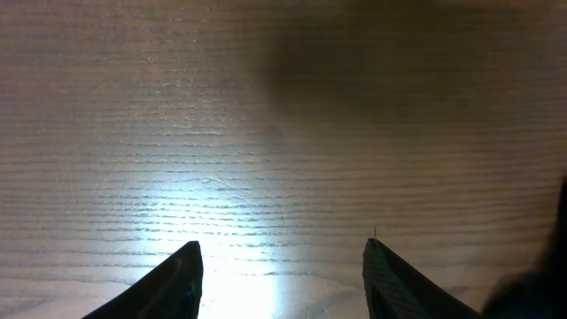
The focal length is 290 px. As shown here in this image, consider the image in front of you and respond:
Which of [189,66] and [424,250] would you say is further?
[424,250]

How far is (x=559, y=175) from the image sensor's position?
188 mm

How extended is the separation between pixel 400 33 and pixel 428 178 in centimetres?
9.1

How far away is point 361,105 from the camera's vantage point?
172 mm

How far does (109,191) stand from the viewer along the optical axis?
170 mm

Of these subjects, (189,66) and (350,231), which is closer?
(189,66)

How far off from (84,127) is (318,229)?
152 millimetres

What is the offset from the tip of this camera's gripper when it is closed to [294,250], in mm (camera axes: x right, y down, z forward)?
(9, 24, 89)

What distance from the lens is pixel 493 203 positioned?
0.188 meters

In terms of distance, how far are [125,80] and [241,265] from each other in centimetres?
13.0

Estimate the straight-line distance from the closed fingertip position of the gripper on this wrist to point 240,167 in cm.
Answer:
8.7

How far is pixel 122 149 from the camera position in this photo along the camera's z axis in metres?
0.167

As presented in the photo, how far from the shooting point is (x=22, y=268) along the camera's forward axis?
17.4cm

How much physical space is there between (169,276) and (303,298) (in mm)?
143

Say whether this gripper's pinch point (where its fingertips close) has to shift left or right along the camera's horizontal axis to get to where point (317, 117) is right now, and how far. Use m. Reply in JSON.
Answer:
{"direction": "right", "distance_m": 0.022}

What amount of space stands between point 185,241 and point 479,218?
0.630 ft

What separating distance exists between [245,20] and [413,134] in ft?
0.394

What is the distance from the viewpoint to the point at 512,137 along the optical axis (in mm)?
182

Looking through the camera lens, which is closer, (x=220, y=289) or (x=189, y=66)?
(x=189, y=66)

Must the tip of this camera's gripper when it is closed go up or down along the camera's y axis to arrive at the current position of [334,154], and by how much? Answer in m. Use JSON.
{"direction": "up", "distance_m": 0.037}

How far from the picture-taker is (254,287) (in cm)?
18.6

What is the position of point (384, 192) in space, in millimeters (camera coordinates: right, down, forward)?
(66, 22, 182)

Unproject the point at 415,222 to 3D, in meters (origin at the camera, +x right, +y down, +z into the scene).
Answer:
(0.087, 0.042, 0.187)

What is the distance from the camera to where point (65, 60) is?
157 millimetres

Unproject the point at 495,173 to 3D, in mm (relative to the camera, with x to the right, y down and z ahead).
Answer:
(139, 10, 185)
